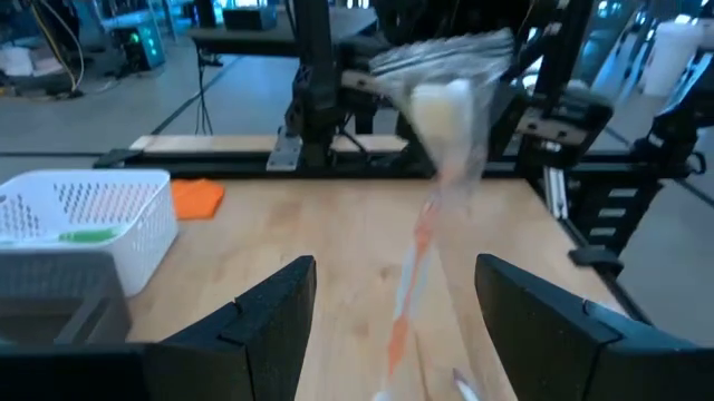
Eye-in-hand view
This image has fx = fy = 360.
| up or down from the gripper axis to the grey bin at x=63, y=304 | down |
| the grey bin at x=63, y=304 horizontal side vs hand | left |
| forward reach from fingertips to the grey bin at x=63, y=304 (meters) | 0.22 |
